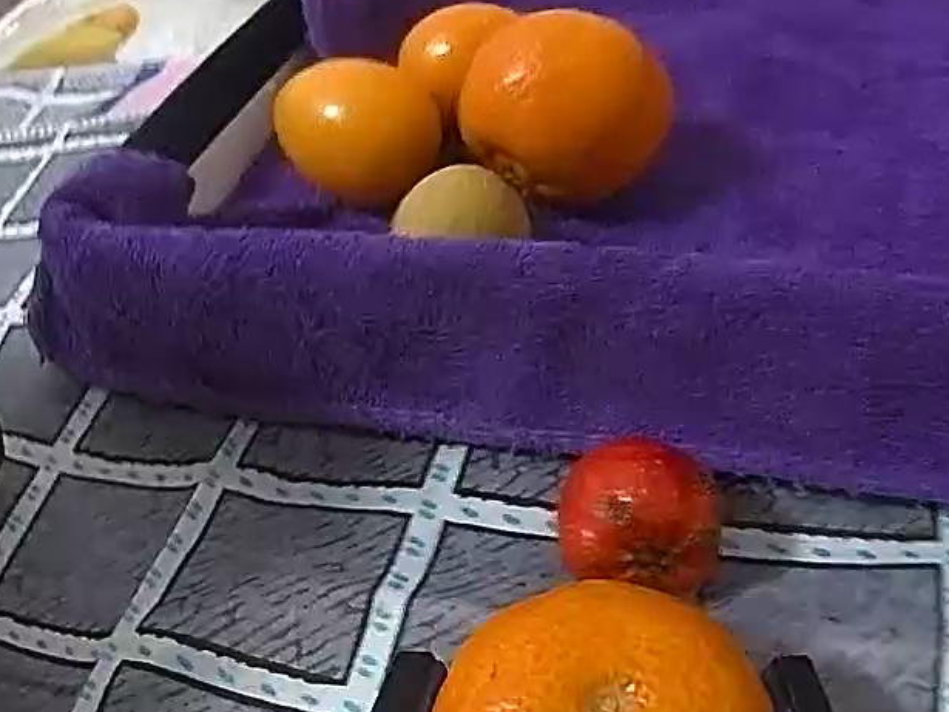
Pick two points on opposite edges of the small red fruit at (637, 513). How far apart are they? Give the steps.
Actual size ≈ 2.3 cm
Endpoints: (558, 500), (721, 528)
Apparent size = sqrt((721 - 558)^2 + (528 - 500)^2) = 165 px
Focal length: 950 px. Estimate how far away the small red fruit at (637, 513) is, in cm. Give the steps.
Distance from the camera = focal length * actual size / apparent size = 950 * 2.3 / 165 = 13.2 cm
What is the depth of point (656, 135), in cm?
18.5
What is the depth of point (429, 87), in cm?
20.3
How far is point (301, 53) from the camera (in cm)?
23.9
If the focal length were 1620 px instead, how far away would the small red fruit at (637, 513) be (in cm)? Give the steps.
Distance from the camera = focal length * actual size / apparent size = 1620 * 2.3 / 165 = 22.6 cm
